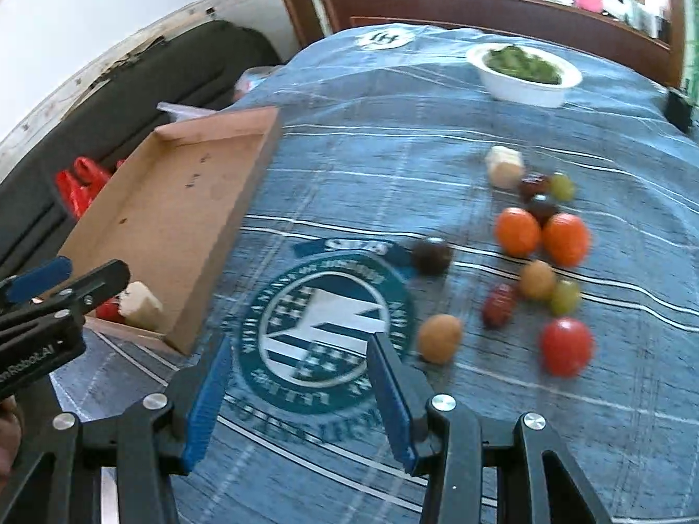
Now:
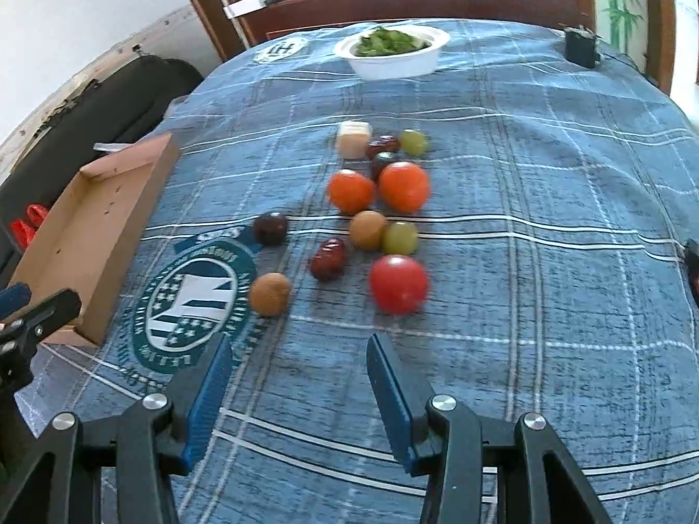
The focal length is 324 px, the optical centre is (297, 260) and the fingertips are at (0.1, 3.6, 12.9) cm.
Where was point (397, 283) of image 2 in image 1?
[568, 347]
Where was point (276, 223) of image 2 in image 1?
[441, 252]
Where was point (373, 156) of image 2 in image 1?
[529, 195]
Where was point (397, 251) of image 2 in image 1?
[562, 309]
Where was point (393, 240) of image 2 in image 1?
[560, 296]
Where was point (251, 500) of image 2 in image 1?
out of view
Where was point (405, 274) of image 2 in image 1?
[576, 338]
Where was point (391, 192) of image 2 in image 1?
[558, 244]
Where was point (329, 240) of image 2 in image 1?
[498, 284]
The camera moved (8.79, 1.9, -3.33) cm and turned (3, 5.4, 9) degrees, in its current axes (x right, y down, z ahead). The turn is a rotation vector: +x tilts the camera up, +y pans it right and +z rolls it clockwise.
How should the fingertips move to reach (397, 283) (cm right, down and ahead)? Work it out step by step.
Same point in image 1: (568, 347)
Lens distortion: too large to triangulate
Depth by eye ≈ 16.3 cm
Right of the camera ≈ 5.2 cm
Down from the camera ≈ 1.2 cm
From the fingertips = (right, down, depth) - fingertips = (5.2, 1.2, 16.3) - (0.1, 3.6, 12.9) = (5.1, -2.4, 3.4) cm
Would the fingertips close on that exact spot? no
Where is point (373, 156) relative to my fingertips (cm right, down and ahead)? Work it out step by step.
Same point in image 1: (529, 195)
Lens distortion: too large to triangulate
Depth by eye ≈ 25.7 cm
Right of the camera ≈ 6.4 cm
Down from the camera ≈ -8.7 cm
From the fingertips = (right, down, depth) - fingertips = (6.4, -8.7, 25.7) - (0.1, 3.6, 12.9) = (6.3, -12.3, 12.8) cm
Would the fingertips close on that exact spot? no
